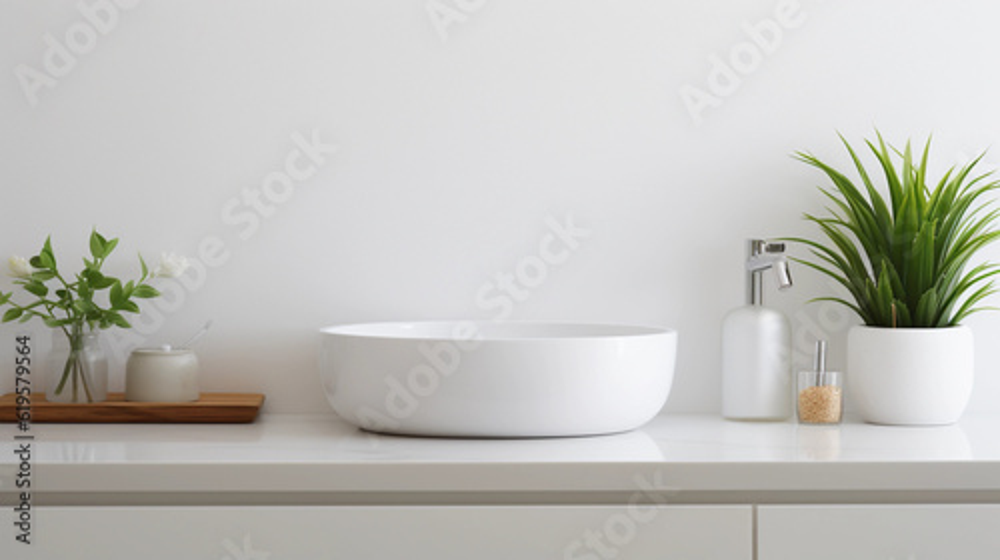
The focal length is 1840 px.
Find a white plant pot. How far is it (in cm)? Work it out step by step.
Pixel: (911, 375)
Edge pixels: (849, 373), (973, 375)
Size in the image = sqrt((973 - 849)^2 + (375 - 373)^2) = 124 px
True size ≈ 14.1 cm
Distance from the camera = focal length * true size / size in the image = 1840 * 14.1 / 124 = 209.2 cm
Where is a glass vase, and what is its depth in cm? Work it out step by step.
Pixel: (77, 369)
Edge pixels: (75, 403), (81, 333)
Size in the image = sqrt((81 - 75)^2 + (403 - 333)^2) = 70 px
True size ≈ 8.0 cm
Distance from the camera = focal length * true size / size in the image = 1840 * 8.0 / 70 = 210.3 cm
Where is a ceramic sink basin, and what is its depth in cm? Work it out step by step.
Pixel: (497, 379)
Edge pixels: (321, 375), (673, 379)
Size in the image = sqrt((673 - 321)^2 + (379 - 375)^2) = 352 px
True size ≈ 37.1 cm
Distance from the camera = focal length * true size / size in the image = 1840 * 37.1 / 352 = 193.9 cm
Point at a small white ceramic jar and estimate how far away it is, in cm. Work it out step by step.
Pixel: (163, 375)
Edge pixels: (127, 375), (197, 375)
Size in the image = 197 - 127 = 70 px
True size ≈ 8.0 cm
Distance from the camera = focal length * true size / size in the image = 1840 * 8.0 / 70 = 210.3 cm
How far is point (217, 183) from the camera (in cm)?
219.9
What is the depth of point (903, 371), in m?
2.099
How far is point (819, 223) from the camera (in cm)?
220.5
